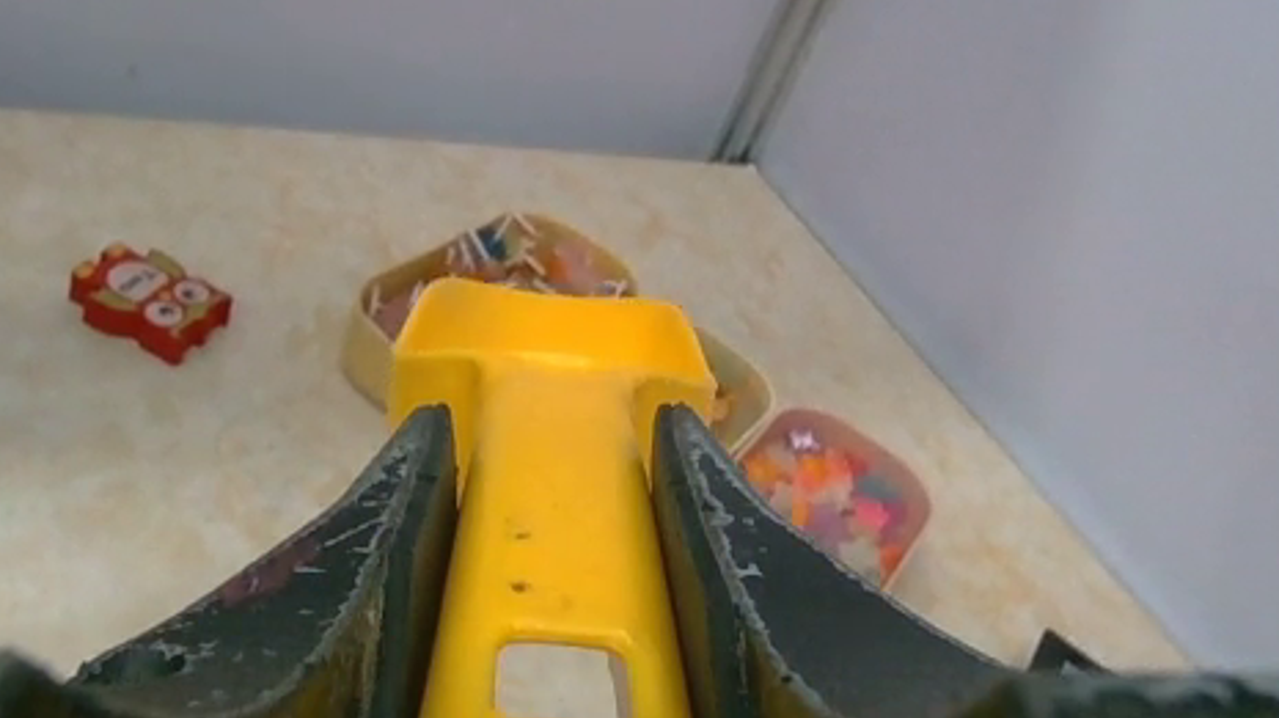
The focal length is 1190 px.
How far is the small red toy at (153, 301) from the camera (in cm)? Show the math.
Real size ≈ 7.4 cm
Edges: (77, 266), (212, 329)
Size in the image = sqrt((212 - 77)^2 + (329 - 266)^2) = 149 px
Distance = focal length * real size / size in the image = 1190 * 7.4 / 149 = 59.1 cm
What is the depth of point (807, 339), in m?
0.827
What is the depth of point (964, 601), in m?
0.664
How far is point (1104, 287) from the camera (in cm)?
77.0
